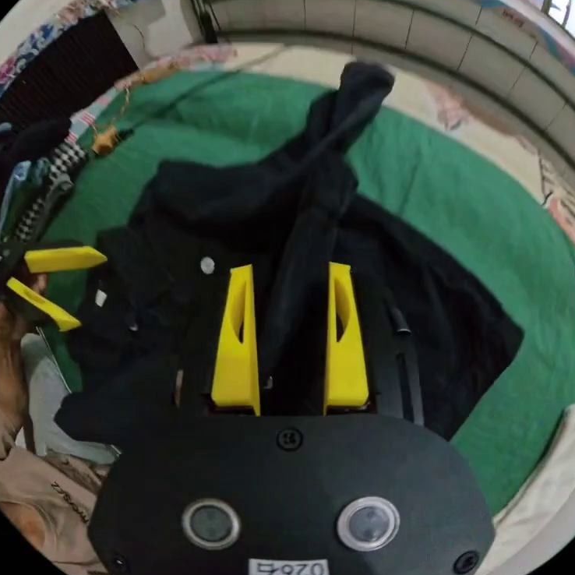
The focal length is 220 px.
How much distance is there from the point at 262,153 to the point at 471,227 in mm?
340

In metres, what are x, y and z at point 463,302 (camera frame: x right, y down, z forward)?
(0.217, 0.023, 0.219)

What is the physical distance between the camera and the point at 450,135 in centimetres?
28.5

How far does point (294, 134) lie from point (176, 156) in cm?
22.1

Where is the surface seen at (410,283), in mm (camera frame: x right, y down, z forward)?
(143, -3, 232)

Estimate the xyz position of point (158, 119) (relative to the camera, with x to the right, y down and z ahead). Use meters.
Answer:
(-0.310, -0.385, 0.367)

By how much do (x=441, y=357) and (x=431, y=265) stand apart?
11.2 centimetres

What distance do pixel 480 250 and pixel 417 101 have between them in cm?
35.5

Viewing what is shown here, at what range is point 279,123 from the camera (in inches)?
12.26

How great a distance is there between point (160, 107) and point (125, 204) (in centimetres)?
29.2

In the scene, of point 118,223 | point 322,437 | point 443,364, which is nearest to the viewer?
point 322,437

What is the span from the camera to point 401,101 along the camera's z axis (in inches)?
12.34

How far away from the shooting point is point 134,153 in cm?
35.6

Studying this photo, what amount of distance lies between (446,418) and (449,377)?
0.173 feet

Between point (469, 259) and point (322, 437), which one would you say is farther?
point (469, 259)

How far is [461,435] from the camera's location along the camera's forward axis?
0.194m

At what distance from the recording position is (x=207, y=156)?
1.052 ft

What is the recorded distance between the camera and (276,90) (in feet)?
1.080

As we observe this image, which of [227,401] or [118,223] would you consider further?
[118,223]

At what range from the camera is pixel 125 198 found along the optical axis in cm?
32.9

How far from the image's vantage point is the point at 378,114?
0.284m

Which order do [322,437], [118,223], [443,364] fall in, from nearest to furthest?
[322,437]
[443,364]
[118,223]
